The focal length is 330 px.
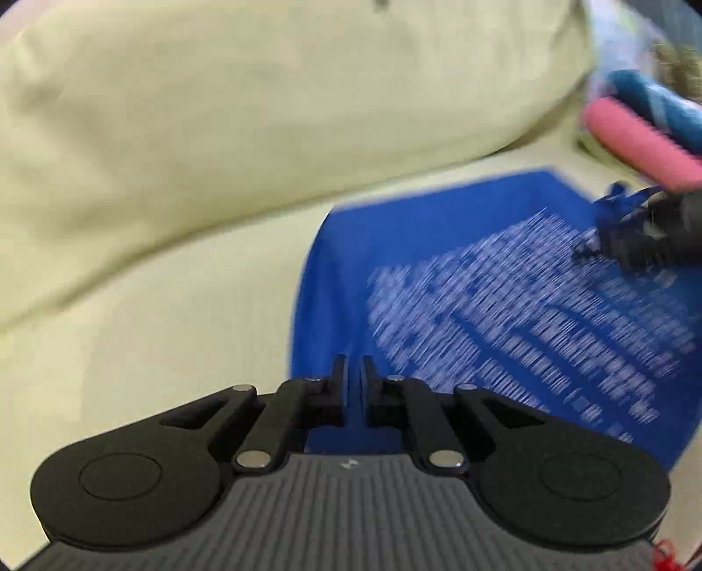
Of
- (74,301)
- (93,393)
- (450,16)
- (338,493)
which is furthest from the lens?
(74,301)

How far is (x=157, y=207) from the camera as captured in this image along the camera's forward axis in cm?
35.3

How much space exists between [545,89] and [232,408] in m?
0.585

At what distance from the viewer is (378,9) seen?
0.282 m

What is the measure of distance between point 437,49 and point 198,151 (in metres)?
0.320

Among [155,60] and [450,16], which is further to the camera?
[450,16]

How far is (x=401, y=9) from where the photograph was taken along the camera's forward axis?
0.939 feet

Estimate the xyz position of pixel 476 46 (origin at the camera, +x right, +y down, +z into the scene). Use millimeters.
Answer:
(165, -320, 333)

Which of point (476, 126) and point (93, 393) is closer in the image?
point (93, 393)

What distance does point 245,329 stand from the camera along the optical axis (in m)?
0.282

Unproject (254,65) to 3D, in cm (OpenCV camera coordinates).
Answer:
(-11.1, -24.1, 29.0)

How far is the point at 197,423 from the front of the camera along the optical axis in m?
0.075

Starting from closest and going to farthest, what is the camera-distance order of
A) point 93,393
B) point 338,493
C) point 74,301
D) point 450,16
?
1. point 338,493
2. point 93,393
3. point 450,16
4. point 74,301

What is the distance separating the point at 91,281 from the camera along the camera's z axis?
1.213ft

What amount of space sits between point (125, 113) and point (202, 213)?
0.555ft

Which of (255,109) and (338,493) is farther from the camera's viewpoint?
(255,109)

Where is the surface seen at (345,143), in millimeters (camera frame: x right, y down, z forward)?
(-11, -173, 378)

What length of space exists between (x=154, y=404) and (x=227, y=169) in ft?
0.894

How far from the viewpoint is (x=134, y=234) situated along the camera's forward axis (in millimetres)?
365

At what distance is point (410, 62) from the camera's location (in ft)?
1.087

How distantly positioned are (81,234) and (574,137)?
0.855 metres

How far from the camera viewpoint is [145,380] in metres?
0.250

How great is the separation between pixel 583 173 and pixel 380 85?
375 mm
